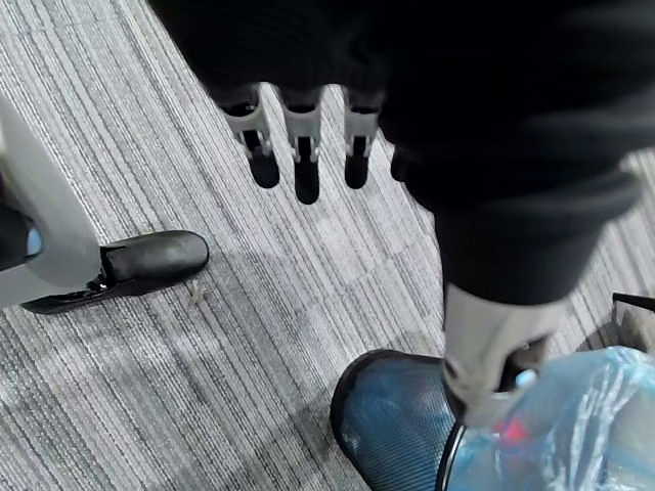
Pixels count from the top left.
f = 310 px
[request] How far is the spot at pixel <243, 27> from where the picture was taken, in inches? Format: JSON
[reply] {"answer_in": 1.9}
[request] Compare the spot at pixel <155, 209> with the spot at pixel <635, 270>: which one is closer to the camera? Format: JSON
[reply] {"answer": "spot at pixel <155, 209>"}
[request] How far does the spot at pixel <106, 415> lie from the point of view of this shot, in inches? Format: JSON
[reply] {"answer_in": 14.7}
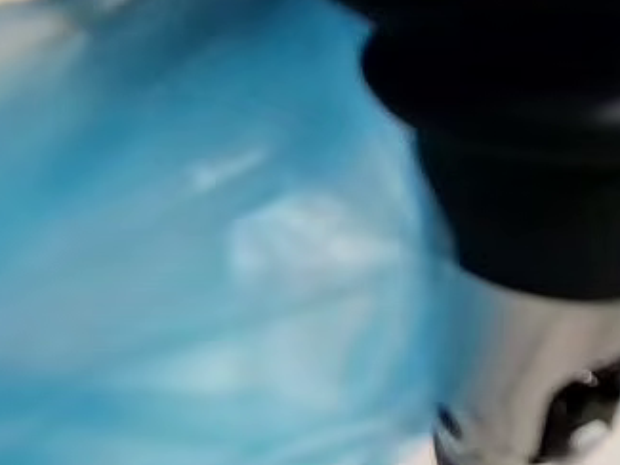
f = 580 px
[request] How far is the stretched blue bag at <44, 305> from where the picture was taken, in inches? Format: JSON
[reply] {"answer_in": 5.6}
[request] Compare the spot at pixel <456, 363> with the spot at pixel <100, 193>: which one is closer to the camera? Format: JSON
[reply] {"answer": "spot at pixel <456, 363>"}
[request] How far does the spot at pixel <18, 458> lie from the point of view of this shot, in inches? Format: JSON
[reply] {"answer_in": 5.8}
